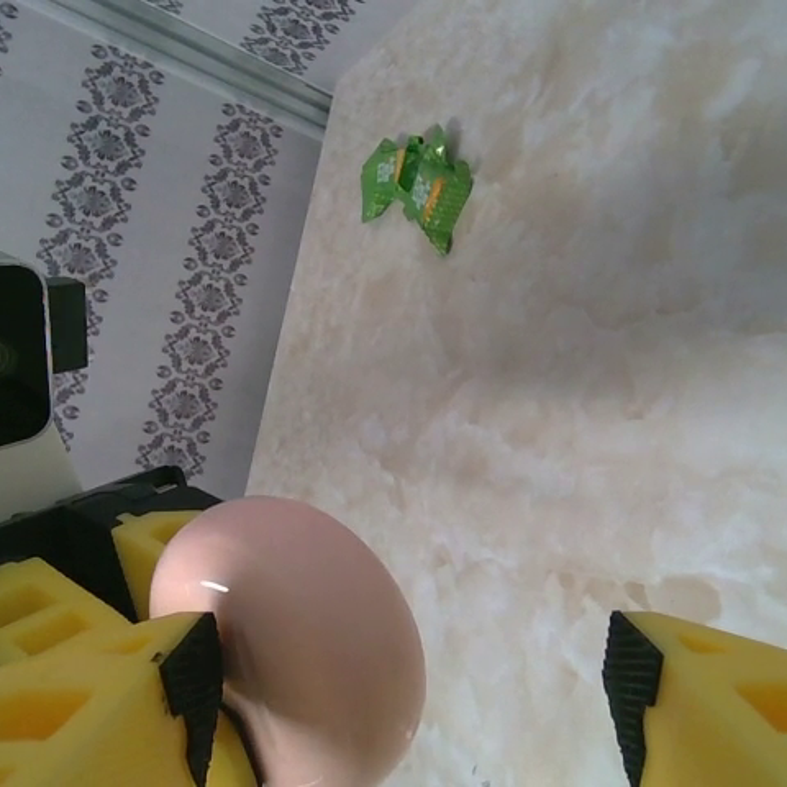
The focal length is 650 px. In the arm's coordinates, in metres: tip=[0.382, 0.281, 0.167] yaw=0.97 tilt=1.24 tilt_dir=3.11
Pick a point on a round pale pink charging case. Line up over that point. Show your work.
Round pale pink charging case: pixel (323, 655)
Spot straight below the gripper: (417, 644)
Offset right in the picture ≈ -0.001 m
Offset up in the picture ≈ -0.002 m
Picture right, in the arm's axes = (cos(yaw), sin(yaw)) = (cos(0.97), sin(0.97)) = (0.565, 0.825)
Picture up, in the arm's axes = (-sin(yaw), cos(yaw)) = (-0.825, 0.565)
Move = offset right × picture right + offset up × picture up = -0.001 × (0.565, 0.825) + (-0.002) × (-0.825, 0.565) = (0.001, -0.002) m
New position = tip + move = (0.382, 0.281) + (0.001, -0.002) = (0.383, 0.279) m
Distance to move = √(0.001² + (-0.002)²) = 0.002 m
Lined up to begin with (within 0.02 m)? 0.002 < 0.02, so yes
